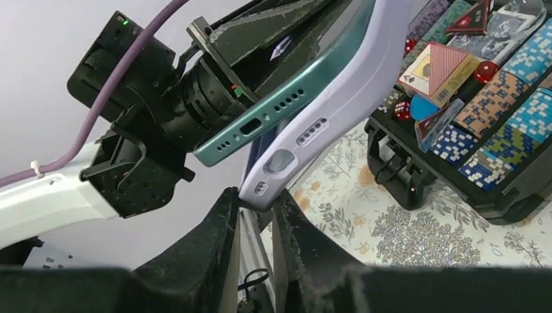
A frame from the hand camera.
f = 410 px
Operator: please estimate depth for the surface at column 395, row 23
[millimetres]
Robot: 124 mm
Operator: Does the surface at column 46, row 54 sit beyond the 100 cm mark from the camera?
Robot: no
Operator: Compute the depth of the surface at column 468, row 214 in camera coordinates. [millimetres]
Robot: 448 mm
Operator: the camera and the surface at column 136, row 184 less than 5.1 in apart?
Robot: no
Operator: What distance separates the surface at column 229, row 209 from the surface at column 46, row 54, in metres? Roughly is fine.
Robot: 0.65 m
